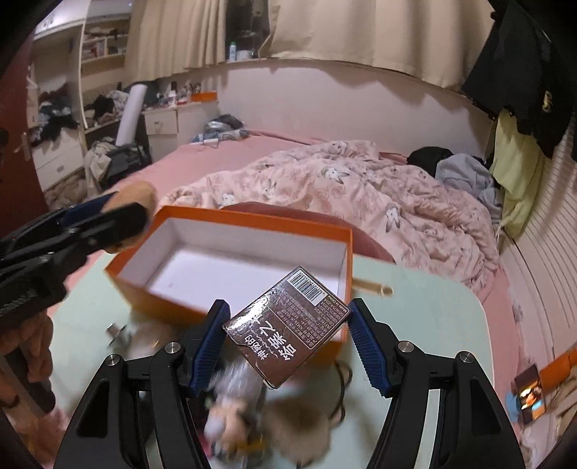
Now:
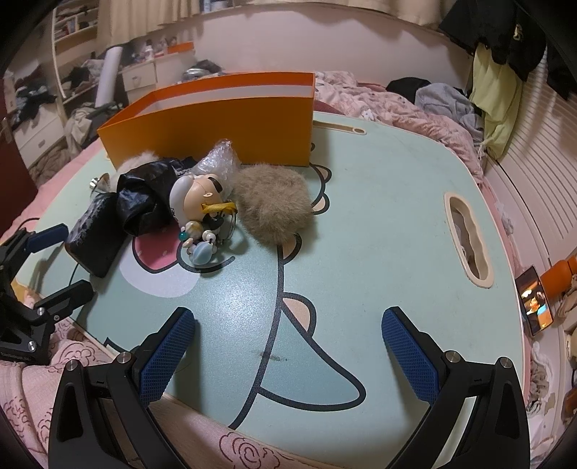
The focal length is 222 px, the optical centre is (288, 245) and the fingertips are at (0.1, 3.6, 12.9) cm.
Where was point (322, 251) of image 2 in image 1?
[331, 462]
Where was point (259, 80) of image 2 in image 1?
[287, 230]
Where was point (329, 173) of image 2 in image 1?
[350, 374]
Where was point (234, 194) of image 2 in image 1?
[263, 427]
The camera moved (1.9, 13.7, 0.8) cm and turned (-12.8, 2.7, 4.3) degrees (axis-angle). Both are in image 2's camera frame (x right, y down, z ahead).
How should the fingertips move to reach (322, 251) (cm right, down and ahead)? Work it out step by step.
Same point in image 1: (331, 462)
Lens distortion: too large to triangulate
Estimated depth ≈ 14.0 cm
Right of the camera = (x - centre x) × depth / focal length = (322 - 288) × 14.0 / 222 = 2.1 cm
Down from the camera = (y - centre y) × depth / focal length = (251 - 245) × 14.0 / 222 = 0.4 cm
Offset = (right, down, depth) - fingertips = (2.1, 0.4, 14.0) - (0.1, 3.6, 12.9) = (2.0, -3.2, 1.1) cm
Is that point where the fingertips would close? no
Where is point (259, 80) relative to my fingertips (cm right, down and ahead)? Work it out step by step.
Same point in image 1: (287, 230)
Lens distortion: too large to triangulate
Estimated depth ≈ 22.3 cm
Right of the camera ≈ -3.7 cm
Down from the camera ≈ -20.7 cm
Offset = (right, down, depth) - fingertips = (-3.7, -20.7, 22.3) - (0.1, 3.6, 12.9) = (-3.8, -24.3, 9.4) cm
Is that point where the fingertips would close? no
